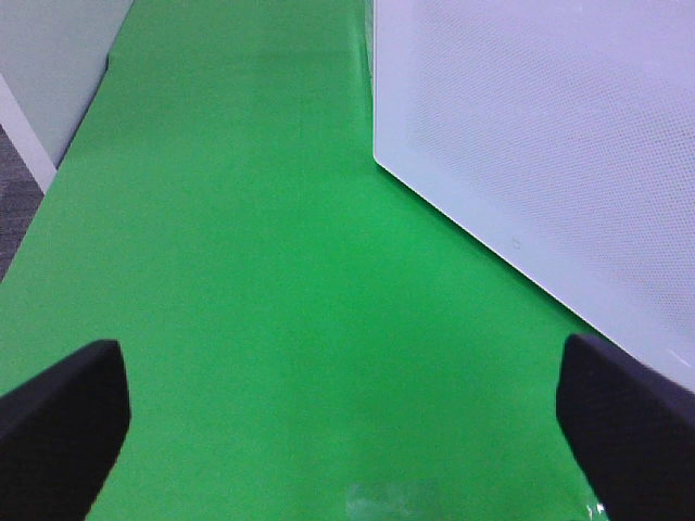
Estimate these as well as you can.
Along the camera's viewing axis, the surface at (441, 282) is 45.3 cm out.
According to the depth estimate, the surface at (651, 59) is 26.3 cm from the camera.
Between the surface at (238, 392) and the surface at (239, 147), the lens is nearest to the surface at (238, 392).
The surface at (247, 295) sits 45.3 cm from the camera.
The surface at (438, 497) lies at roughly 34.1 cm from the camera.
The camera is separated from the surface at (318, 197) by 52.9 cm.
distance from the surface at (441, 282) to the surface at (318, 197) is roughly 15.3 cm
